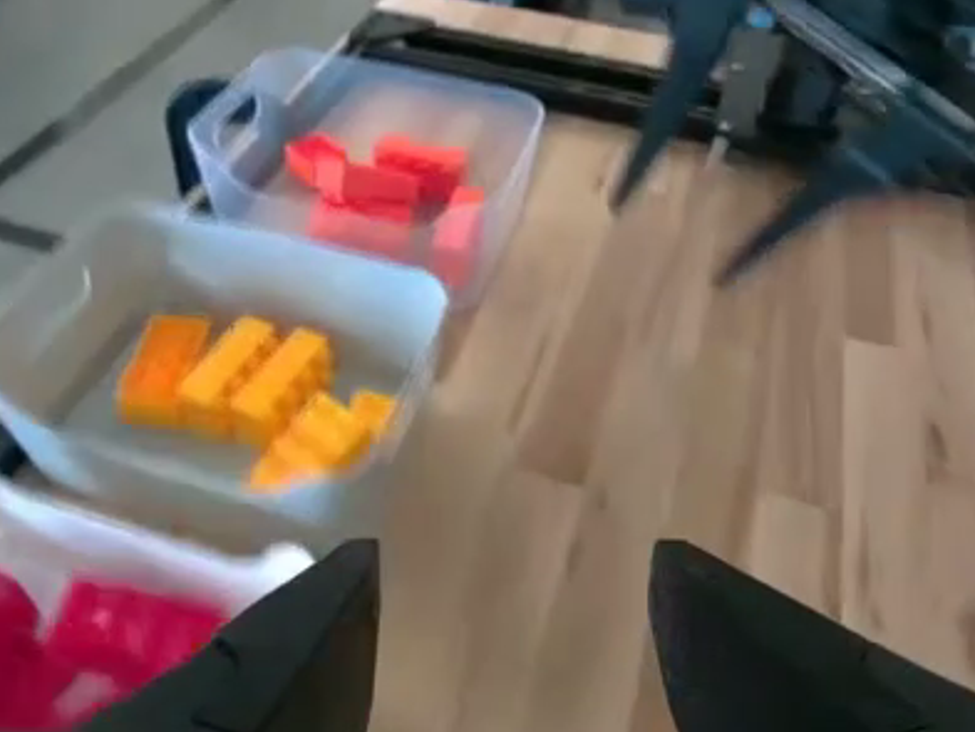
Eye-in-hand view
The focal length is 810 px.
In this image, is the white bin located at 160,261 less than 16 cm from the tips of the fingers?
No

